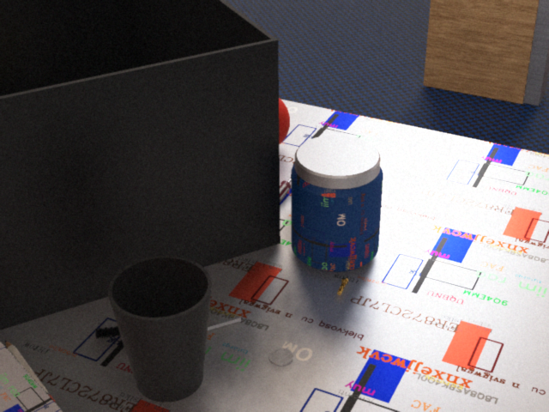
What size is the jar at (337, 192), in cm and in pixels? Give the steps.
True span ~ 13.2 cm
Opposite edges: (337, 135), (337, 271)
Apparent span = 271 - 135 = 136 px
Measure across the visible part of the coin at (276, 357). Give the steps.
True span ~ 2.1 cm
Opposite edges: (268, 357), (292, 357)
Apparent span = 292 - 268 = 24 px
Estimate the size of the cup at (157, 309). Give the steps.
True span ~ 11.5 cm
Opposite edges: (149, 398), (162, 256)
Apparent span = sqrt((162 - 149)**2 + (398 - 256)**2) = 143 px
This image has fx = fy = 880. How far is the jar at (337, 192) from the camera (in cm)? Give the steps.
Distance = focal length * true span / apparent span = 880 * 13.2 / 136 = 85.4 cm
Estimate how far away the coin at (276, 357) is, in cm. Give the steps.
Distance = focal length * true span / apparent span = 880 * 2.1 / 24 = 77.0 cm
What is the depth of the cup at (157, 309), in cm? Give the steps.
Distance = focal length * true span / apparent span = 880 * 11.5 / 143 = 70.8 cm
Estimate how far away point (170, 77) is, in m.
0.749
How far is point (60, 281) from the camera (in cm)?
79.8
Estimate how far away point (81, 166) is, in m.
0.751
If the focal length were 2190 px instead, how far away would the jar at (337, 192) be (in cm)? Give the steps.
Distance = focal length * true span / apparent span = 2190 * 13.2 / 136 = 212.6 cm
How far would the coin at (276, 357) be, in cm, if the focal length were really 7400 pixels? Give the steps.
Distance = focal length * true span / apparent span = 7400 * 2.1 / 24 = 647.5 cm
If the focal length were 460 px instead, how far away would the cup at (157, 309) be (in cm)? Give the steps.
Distance = focal length * true span / apparent span = 460 * 11.5 / 143 = 37.0 cm
